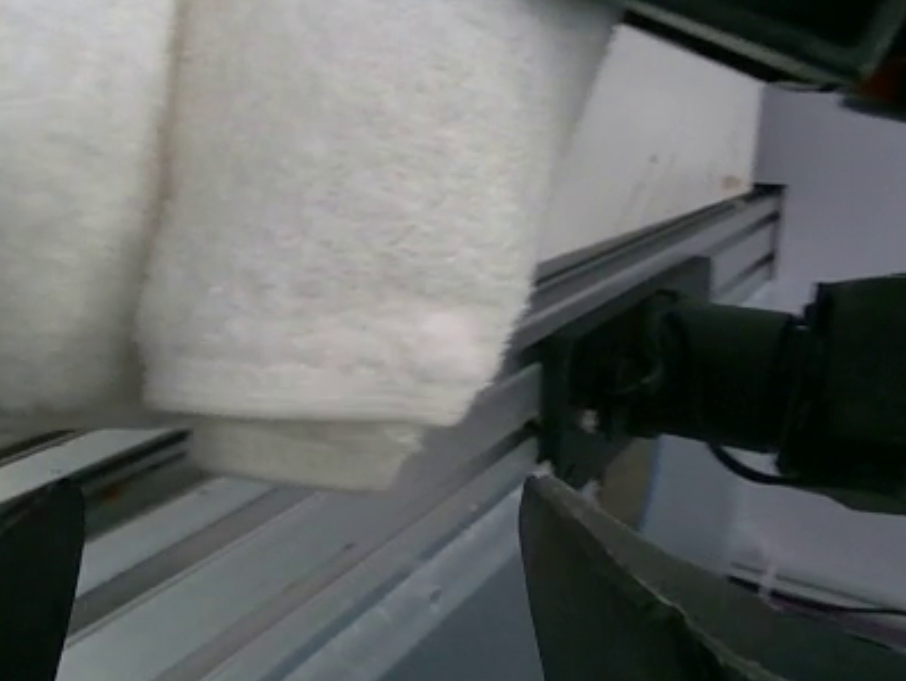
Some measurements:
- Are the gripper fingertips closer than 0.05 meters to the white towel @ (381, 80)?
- No
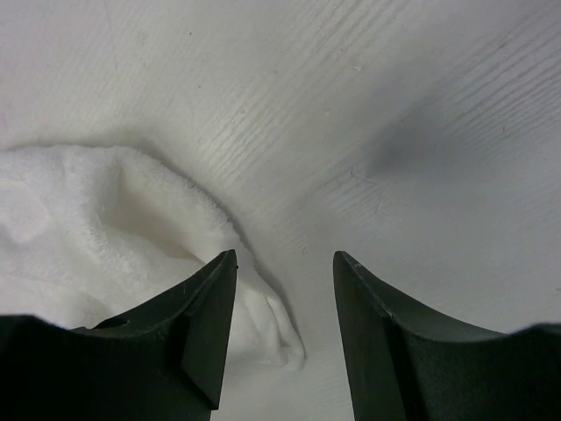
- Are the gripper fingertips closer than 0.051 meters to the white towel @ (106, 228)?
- No
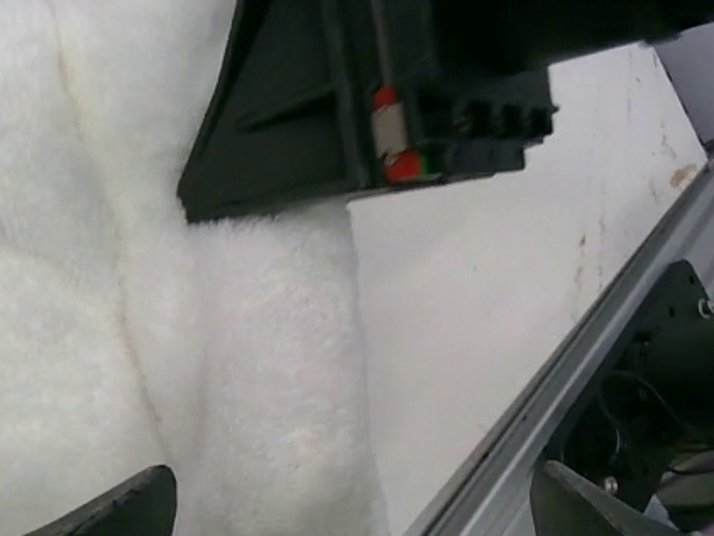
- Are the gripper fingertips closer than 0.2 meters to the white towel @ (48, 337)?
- Yes
